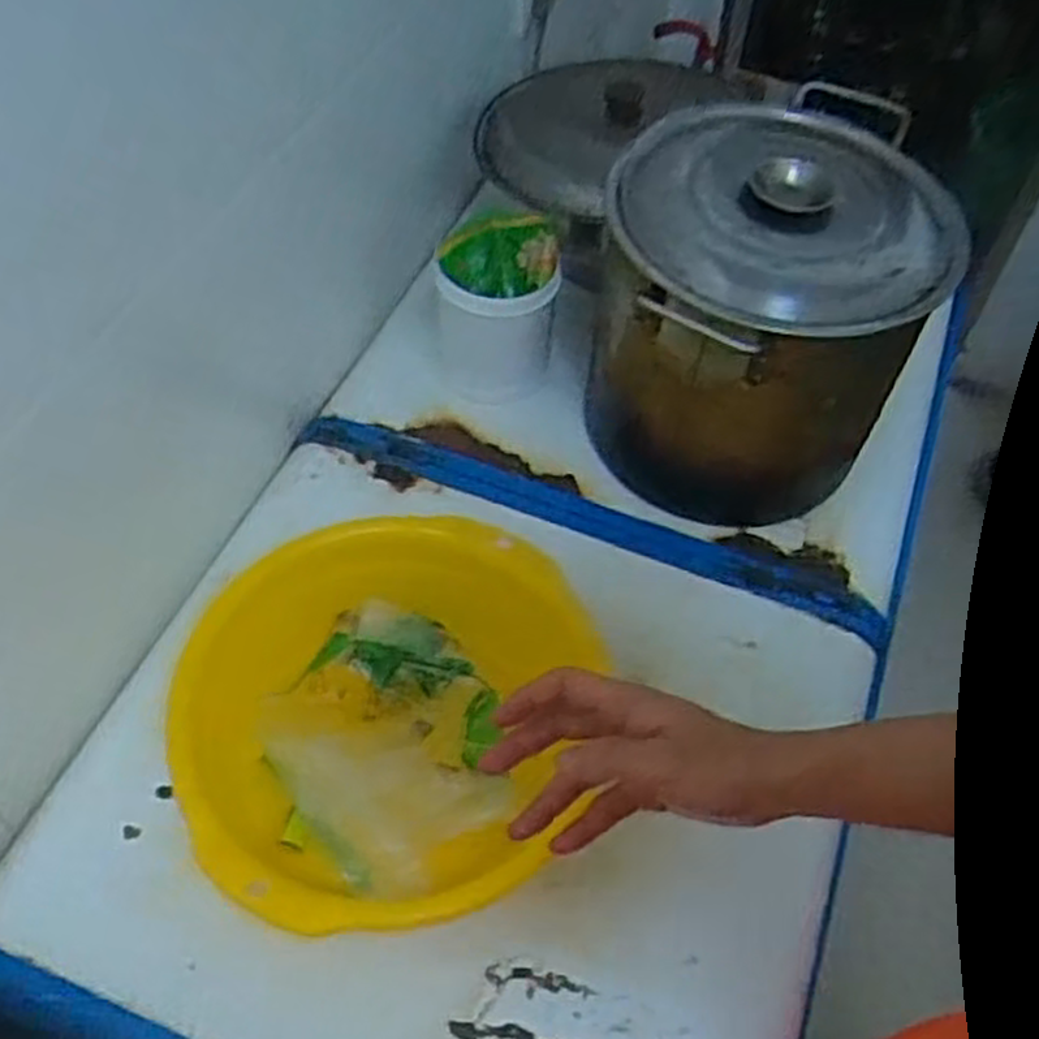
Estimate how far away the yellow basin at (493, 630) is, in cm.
73.5
